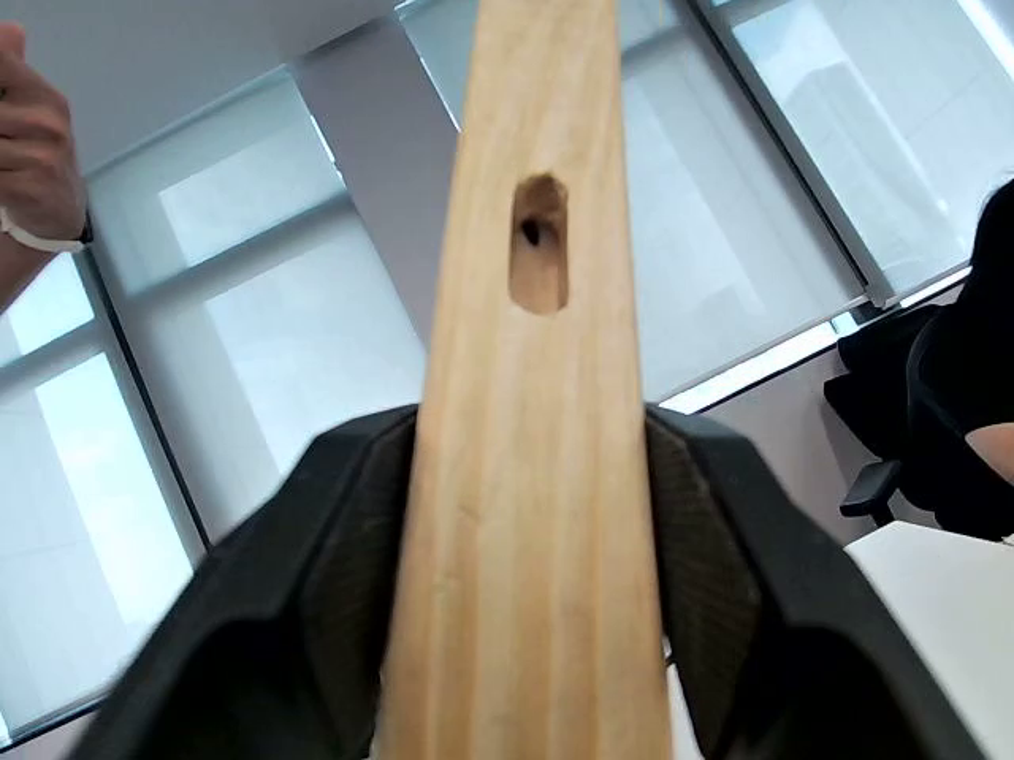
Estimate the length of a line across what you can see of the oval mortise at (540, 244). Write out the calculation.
Physical size ≈ 1.0 cm
Endpoints: (510, 244), (566, 244)
Apparent size = 566 - 510 = 56 px
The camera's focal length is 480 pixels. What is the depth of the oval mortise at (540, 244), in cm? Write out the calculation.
Distance = focal length × physical size / apparent size = 480 × 1.0 / 56 = 8.6 cm
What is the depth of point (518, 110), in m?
0.094
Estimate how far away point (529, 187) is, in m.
0.090
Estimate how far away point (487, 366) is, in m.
0.078
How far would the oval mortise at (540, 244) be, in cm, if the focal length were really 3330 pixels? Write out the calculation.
Distance = focal length × physical size / apparent size = 3330 × 1.0 / 56 = 59.5 cm
